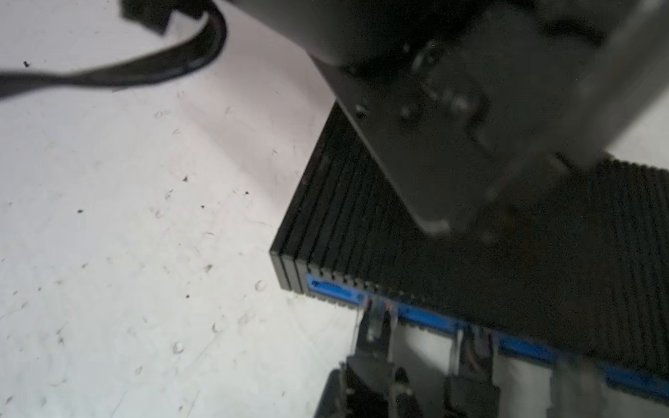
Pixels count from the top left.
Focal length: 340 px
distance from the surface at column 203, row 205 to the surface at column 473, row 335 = 10.7 cm
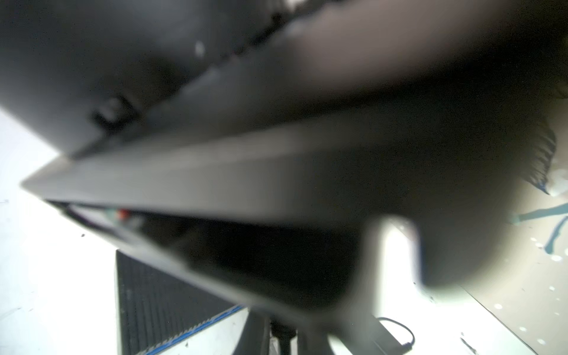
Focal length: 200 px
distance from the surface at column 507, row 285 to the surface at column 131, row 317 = 62.3 cm
